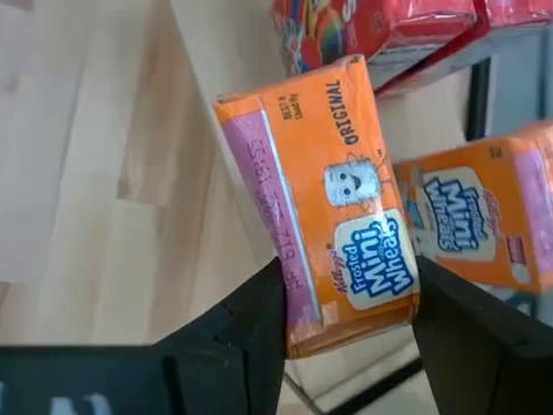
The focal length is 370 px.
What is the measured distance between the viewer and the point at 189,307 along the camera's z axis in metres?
0.36

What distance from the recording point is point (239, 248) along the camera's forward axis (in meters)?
0.38

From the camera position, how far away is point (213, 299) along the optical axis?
1.200ft

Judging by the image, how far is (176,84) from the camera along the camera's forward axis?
365mm

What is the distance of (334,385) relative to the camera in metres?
0.23

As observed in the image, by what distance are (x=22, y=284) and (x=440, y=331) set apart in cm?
34.1

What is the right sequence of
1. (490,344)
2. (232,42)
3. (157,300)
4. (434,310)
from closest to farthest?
(490,344), (434,310), (232,42), (157,300)

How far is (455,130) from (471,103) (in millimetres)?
240

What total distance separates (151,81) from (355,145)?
12.49 inches

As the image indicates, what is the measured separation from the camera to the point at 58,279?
326 millimetres

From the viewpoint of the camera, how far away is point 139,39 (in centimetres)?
35.7

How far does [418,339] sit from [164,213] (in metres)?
0.30

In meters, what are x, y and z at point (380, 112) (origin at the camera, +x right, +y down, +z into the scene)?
(0.073, -0.066, 0.253)

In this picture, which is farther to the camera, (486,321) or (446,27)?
(446,27)

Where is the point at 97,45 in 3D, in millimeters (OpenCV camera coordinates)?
(-159, -144, 346)

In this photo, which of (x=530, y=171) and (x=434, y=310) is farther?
(x=530, y=171)

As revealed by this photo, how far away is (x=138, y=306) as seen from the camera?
34.4cm

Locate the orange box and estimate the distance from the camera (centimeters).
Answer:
(493, 219), 16.5 centimeters
